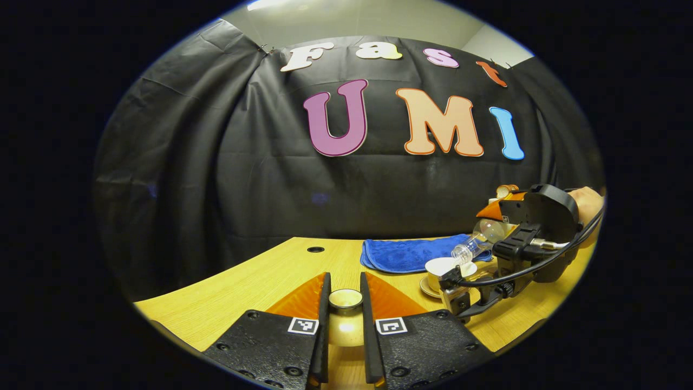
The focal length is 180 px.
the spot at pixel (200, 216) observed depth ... 42.0 cm
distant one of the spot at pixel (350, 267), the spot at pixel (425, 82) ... the spot at pixel (425, 82)
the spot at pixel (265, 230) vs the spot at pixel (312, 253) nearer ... the spot at pixel (312, 253)
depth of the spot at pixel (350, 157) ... 59.6 cm
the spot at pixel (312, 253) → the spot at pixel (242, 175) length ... 38.9 cm
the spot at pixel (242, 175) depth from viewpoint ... 53.7 cm
